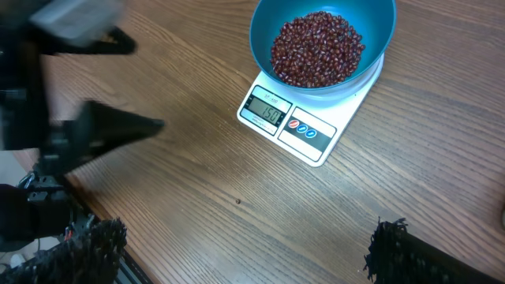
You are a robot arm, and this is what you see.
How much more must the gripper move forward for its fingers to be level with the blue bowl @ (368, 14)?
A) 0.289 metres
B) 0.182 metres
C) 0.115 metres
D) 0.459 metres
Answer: A) 0.289 metres
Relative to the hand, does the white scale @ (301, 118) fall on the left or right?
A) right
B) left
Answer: A) right
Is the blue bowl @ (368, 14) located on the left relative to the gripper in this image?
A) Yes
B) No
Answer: B) No
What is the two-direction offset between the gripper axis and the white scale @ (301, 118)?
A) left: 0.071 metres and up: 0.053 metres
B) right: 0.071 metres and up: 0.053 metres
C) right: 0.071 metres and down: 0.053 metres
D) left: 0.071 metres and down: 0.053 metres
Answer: C) right: 0.071 metres and down: 0.053 metres
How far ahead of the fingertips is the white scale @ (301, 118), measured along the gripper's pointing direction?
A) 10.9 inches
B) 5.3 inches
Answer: A) 10.9 inches
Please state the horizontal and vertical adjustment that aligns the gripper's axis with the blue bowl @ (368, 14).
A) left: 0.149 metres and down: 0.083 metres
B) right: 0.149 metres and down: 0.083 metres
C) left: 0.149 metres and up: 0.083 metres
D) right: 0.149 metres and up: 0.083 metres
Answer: D) right: 0.149 metres and up: 0.083 metres
